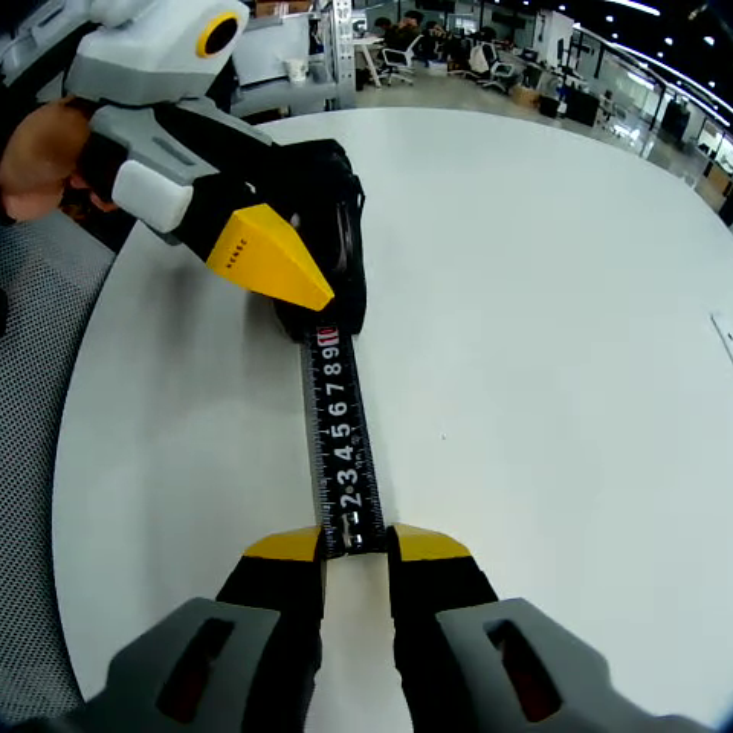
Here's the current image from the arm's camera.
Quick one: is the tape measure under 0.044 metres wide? Yes
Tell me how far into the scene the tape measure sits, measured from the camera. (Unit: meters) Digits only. 0.12
